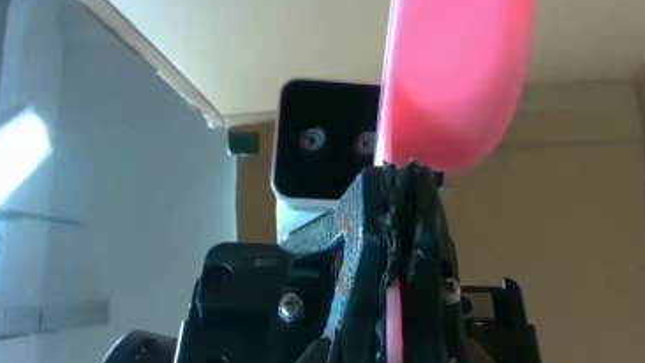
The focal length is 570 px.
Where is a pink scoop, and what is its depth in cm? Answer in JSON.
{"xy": [460, 14], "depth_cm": 12.4}
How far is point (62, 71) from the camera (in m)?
2.534
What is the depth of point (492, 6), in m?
0.125
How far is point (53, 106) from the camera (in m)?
2.474
